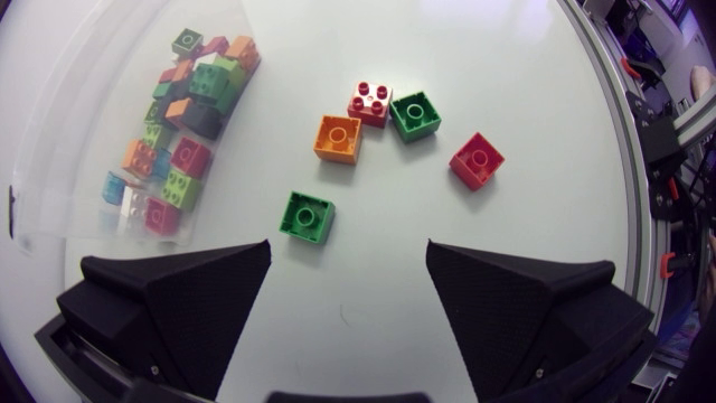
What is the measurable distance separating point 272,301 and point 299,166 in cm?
11.7

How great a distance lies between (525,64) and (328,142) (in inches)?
9.58

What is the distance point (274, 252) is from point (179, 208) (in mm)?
97

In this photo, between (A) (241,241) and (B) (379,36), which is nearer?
(A) (241,241)

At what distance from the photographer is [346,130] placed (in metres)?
0.203

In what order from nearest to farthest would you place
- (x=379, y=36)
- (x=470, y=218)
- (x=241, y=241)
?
(x=470, y=218) → (x=241, y=241) → (x=379, y=36)

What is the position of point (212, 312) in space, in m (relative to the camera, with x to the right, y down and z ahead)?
(-0.041, 0.040, 0.062)

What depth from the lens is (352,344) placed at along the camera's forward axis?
6.64 inches

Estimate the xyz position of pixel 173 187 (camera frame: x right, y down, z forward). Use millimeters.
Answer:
(-149, 4, 181)

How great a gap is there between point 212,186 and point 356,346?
19.4 cm

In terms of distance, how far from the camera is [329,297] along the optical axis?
18.2cm

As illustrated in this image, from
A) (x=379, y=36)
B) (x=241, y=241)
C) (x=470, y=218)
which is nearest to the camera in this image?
(x=470, y=218)

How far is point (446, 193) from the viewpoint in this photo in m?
0.191

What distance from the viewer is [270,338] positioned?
17.7 centimetres

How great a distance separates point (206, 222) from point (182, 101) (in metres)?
0.114

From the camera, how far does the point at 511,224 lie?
0.577 feet

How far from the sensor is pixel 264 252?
10.5cm

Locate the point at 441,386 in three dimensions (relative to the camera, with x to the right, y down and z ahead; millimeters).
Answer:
(76, 166, 146)

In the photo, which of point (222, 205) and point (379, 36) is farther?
point (379, 36)

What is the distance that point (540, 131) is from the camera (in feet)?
0.633

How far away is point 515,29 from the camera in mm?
232

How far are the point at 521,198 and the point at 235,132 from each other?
10.86 inches
